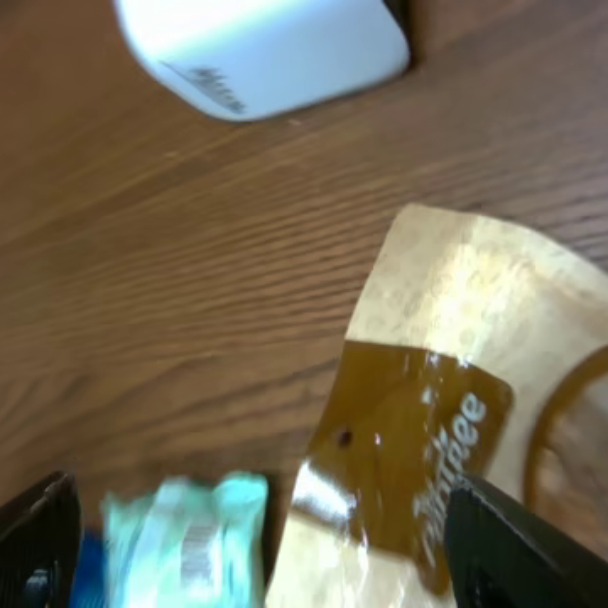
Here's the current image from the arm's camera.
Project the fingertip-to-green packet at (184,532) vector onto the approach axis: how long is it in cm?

8.5 centimetres

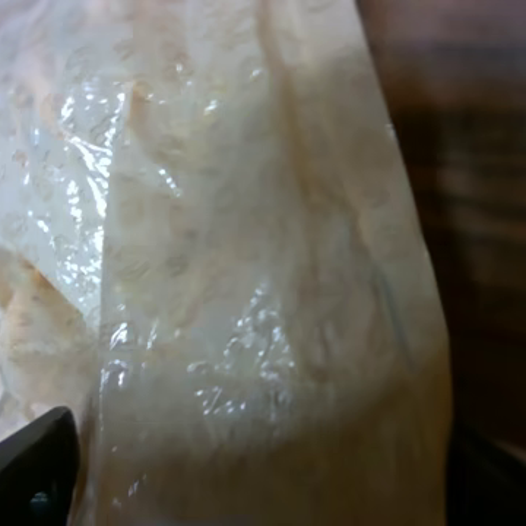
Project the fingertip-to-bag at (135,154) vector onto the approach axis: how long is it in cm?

1.3 centimetres

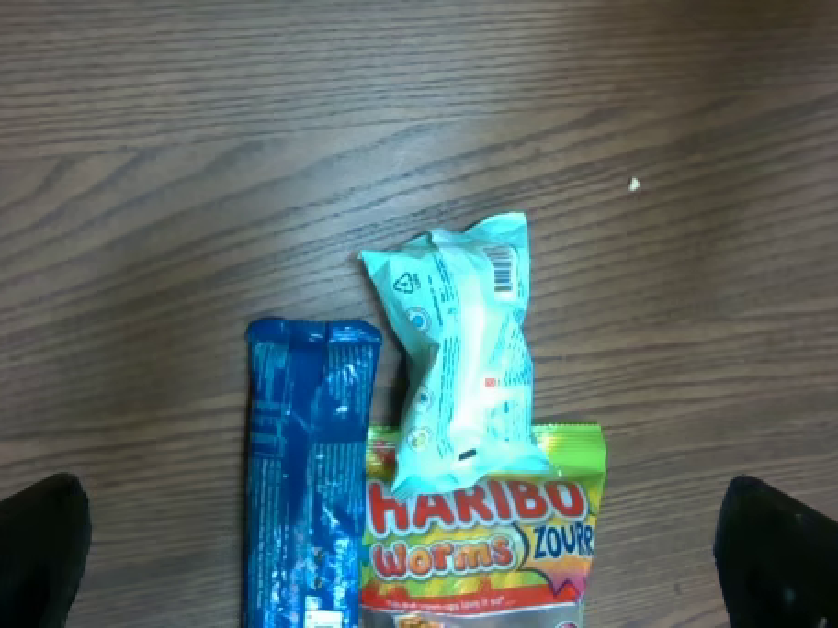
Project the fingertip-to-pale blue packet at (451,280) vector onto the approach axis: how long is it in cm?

17.0 centimetres

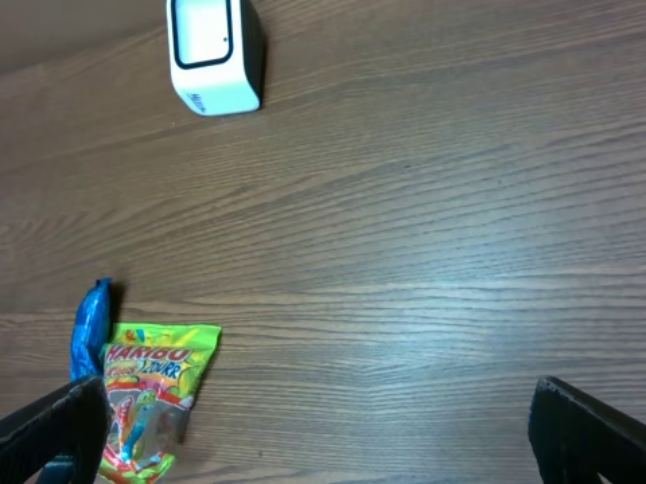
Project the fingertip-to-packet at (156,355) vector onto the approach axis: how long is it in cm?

27.0 centimetres

